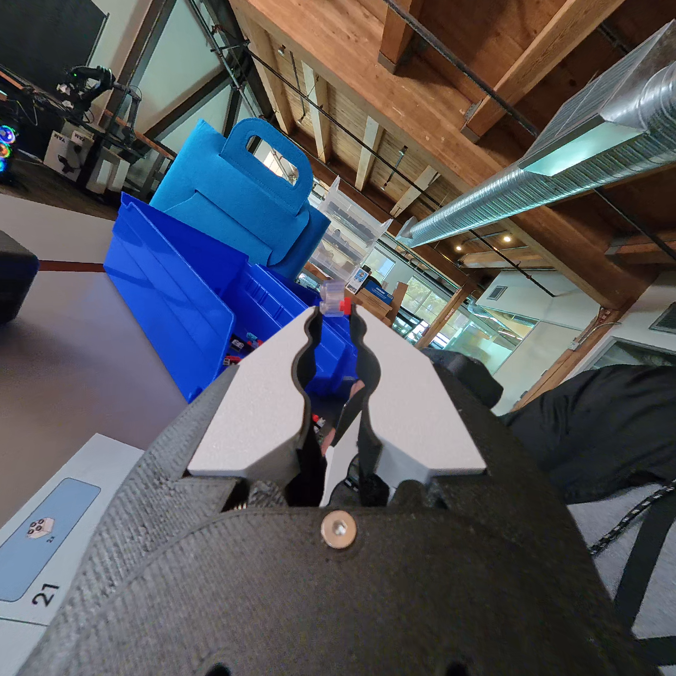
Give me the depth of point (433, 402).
Approx. 8.0 cm.

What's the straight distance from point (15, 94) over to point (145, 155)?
Approx. 203.7 cm.

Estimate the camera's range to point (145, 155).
Approx. 407.5 cm.

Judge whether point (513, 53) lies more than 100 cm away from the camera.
Yes.

